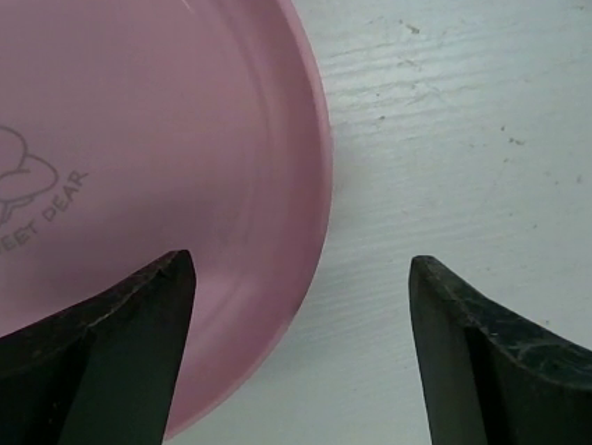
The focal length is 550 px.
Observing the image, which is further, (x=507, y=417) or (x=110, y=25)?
(x=110, y=25)

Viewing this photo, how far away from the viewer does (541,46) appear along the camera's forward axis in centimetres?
17.2

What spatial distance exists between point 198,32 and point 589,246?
0.550 feet

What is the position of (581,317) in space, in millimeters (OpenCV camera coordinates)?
(121, 40, 228)

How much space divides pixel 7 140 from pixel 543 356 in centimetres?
14.8

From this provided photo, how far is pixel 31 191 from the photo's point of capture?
0.165 meters

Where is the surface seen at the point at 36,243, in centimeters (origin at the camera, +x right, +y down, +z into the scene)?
(-8.0, 0.6, 17.2)

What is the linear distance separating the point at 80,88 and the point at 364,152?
0.287ft

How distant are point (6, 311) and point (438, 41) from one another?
6.39 inches

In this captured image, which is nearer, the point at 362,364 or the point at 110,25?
the point at 110,25

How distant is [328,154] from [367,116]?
33 millimetres

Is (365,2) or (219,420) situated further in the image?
(219,420)

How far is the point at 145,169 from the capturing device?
6.61 inches

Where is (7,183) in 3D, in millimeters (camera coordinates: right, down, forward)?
(-84, -12, 162)

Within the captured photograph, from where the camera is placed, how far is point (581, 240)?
21.0 cm

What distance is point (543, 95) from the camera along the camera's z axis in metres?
0.180

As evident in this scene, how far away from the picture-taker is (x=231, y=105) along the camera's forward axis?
16.4 centimetres

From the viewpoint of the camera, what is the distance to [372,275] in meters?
0.199

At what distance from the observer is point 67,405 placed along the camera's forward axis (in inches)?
3.22

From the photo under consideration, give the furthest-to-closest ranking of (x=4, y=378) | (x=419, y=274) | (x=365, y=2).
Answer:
(x=365, y=2) → (x=419, y=274) → (x=4, y=378)

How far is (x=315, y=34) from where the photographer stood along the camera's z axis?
159mm

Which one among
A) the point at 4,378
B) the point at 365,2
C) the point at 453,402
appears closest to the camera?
the point at 4,378

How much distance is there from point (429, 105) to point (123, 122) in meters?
0.095
